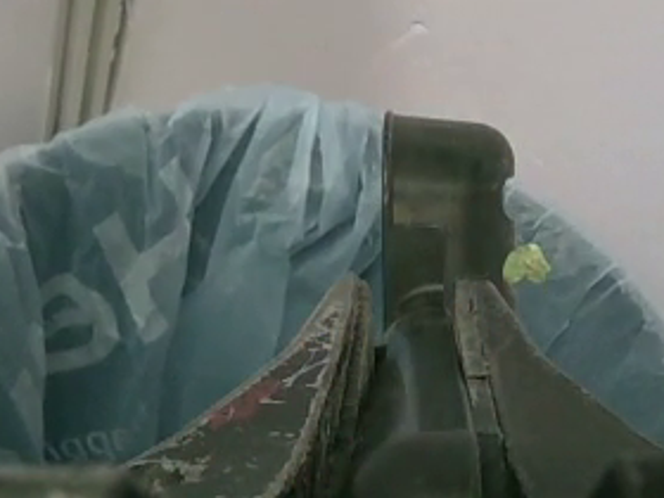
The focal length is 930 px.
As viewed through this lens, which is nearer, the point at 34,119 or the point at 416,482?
the point at 416,482

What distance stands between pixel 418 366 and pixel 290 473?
47 millimetres

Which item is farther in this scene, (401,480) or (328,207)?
(328,207)

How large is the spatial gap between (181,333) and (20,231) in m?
0.090

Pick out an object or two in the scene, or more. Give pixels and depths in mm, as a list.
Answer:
- bag [93,285]: 322 mm

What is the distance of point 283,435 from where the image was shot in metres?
0.088

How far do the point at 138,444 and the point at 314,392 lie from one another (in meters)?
0.269

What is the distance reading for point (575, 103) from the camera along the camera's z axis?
0.403m

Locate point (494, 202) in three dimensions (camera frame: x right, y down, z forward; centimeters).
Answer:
(3.2, -0.9, 18.2)

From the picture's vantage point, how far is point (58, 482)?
0.037 meters

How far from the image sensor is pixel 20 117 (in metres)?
0.710

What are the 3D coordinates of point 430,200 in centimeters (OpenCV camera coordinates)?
(1.9, -0.9, 17.9)

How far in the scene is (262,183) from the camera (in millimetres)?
336

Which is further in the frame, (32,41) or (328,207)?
(32,41)

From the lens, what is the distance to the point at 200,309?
0.356 metres

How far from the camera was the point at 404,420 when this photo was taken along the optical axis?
0.101 metres

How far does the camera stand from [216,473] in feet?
0.258

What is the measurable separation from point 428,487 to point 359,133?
263 mm
